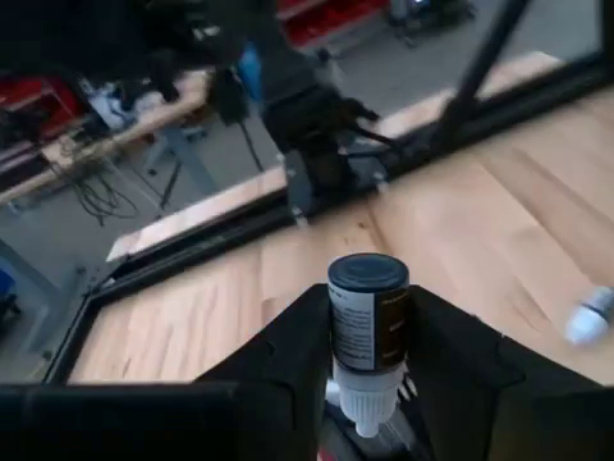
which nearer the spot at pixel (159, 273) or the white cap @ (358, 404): The white cap @ (358, 404).
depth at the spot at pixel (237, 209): 0.592 metres.
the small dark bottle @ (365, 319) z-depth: 0.092 metres.
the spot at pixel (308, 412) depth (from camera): 0.075 metres.
